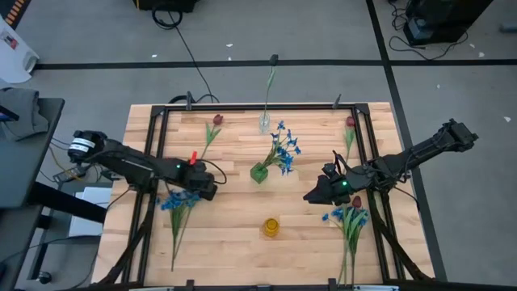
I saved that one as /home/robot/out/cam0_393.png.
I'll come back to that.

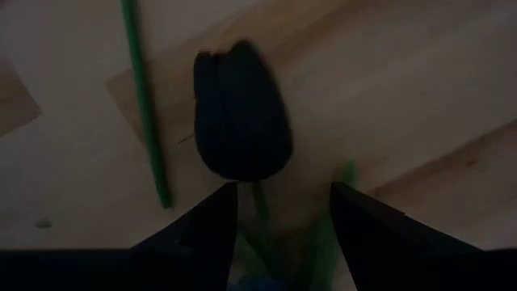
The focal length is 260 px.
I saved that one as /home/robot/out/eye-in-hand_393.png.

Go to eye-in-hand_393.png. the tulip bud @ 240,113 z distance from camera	99 mm
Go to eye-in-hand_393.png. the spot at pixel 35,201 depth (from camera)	114 mm
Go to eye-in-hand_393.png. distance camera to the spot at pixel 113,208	117 mm
